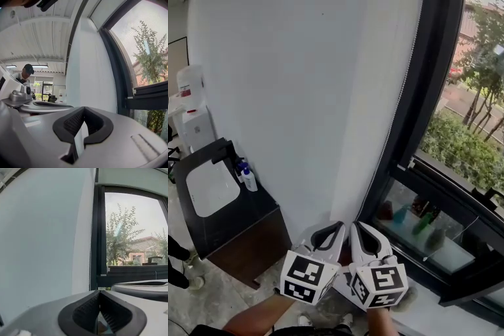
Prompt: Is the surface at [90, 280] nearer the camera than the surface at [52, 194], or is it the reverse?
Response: surface at [52, 194]

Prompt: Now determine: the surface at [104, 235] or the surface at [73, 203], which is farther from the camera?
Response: surface at [104, 235]

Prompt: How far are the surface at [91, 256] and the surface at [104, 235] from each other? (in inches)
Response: 6.3

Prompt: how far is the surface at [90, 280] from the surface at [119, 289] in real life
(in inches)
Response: 10.8

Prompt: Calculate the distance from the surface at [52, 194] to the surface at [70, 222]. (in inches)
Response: 6.8

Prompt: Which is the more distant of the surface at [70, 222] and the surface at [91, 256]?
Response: surface at [91, 256]

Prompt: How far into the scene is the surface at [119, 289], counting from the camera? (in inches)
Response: 3.3

